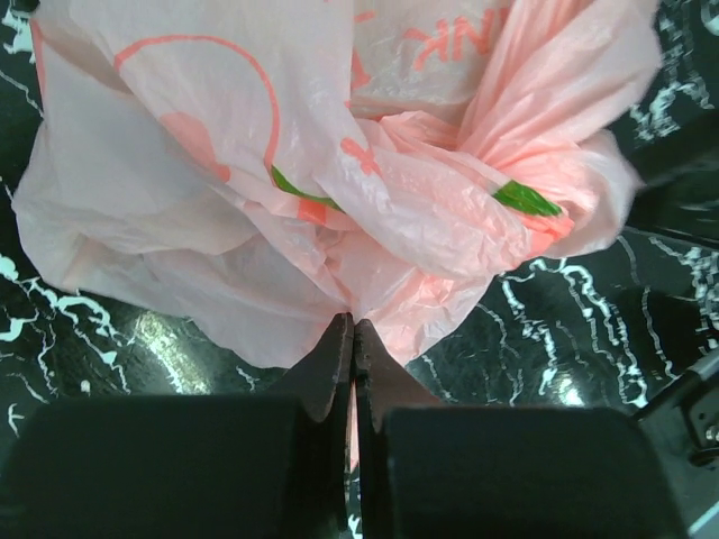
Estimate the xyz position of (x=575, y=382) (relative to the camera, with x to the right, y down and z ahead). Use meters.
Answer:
(0.166, 0.084, 0.336)

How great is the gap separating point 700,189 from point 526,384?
0.221m

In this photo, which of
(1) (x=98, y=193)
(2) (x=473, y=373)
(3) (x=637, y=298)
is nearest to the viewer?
(1) (x=98, y=193)

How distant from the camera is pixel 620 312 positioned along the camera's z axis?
34.0 centimetres

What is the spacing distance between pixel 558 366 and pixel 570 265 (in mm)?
77

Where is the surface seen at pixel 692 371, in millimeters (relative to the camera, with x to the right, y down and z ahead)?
(280, 82, 365)

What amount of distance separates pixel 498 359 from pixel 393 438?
0.301 meters

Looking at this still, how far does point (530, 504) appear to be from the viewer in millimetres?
30

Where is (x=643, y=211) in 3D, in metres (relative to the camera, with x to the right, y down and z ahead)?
(0.093, -0.020, 0.143)

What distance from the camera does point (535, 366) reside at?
0.325m

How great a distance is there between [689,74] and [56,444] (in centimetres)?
43.9

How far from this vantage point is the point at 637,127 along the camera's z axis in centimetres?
32.6

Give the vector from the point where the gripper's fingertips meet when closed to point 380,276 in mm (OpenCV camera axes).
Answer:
(9, -18, 5)

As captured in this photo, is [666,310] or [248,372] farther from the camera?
[666,310]

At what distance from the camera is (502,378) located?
1.044ft

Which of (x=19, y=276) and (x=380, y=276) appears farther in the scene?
(x=19, y=276)

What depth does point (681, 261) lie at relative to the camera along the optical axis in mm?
350

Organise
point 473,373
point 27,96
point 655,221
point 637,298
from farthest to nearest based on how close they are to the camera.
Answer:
point 637,298 → point 473,373 → point 27,96 → point 655,221

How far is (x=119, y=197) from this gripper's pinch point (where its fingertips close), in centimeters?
11.1

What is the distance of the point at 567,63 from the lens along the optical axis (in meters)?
0.146

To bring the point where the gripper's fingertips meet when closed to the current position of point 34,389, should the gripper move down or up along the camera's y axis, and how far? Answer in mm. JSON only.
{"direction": "down", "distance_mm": 45}

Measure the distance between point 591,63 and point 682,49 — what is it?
0.265 metres

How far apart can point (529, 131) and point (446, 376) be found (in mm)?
198

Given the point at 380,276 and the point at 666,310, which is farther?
the point at 666,310

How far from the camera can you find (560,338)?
12.90 inches

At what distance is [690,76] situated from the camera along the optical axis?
0.333 m

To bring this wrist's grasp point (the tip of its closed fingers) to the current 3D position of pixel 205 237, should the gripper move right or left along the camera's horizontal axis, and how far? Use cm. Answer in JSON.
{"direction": "left", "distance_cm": 6.4}
